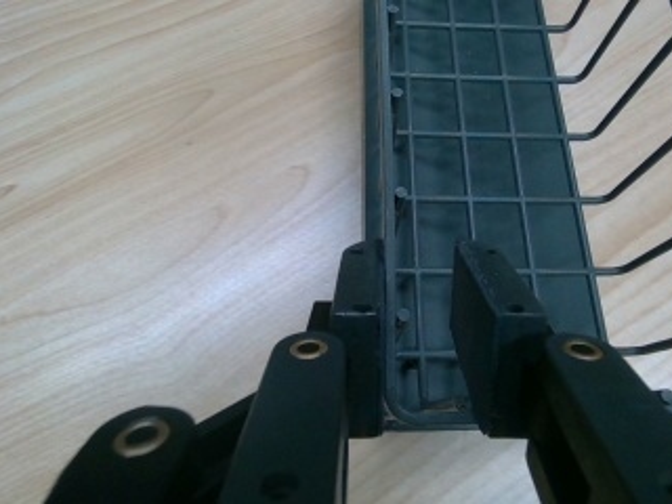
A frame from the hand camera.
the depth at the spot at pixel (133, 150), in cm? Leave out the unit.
22.3
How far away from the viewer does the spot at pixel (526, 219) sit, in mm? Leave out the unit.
184
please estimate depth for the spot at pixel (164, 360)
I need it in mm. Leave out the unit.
189
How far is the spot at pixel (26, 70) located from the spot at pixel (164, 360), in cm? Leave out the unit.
16.7
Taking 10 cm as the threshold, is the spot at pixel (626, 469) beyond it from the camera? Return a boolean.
false
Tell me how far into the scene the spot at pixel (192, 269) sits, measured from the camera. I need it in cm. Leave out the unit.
20.2
